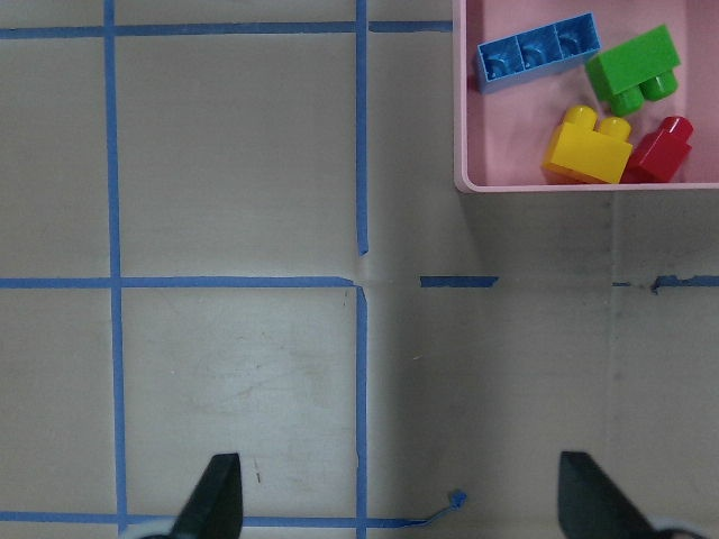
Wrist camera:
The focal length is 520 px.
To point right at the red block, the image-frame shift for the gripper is up.
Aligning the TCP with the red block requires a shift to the right.
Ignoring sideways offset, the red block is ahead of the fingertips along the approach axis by 31.3cm.
